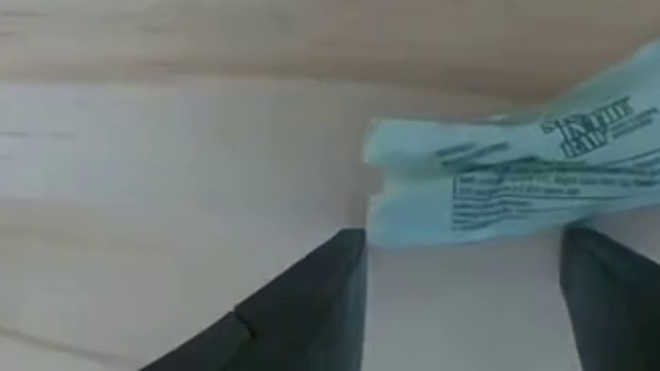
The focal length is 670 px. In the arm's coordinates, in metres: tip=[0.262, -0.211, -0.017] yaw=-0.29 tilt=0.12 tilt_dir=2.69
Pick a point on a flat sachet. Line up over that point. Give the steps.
Flat sachet: pixel (579, 156)
Where the gripper would land: (468, 252)
Error right in the image: about 0.015 m
Error up in the image: about 0.021 m
Image right, in the arm's axes = (cos(yaw), sin(yaw)) = (cos(-0.29), sin(-0.29)) = (0.958, -0.286)
Image up, in the arm's axes = (-sin(yaw), cos(yaw)) = (0.286, 0.958)
Move = error right * image right + error up * image up = 0.015 * (0.958, -0.286) + 0.021 * (0.286, 0.958) = (0.020, 0.016) m
Target = tip + move = (0.262, -0.211) + (0.020, 0.016) = (0.282, -0.195) m
Length of the move = sqrt(0.020^2 + 0.016^2) = 0.026 m
Lined up to begin with (within 0.02 m)? 0.026 >= 0.02, so no
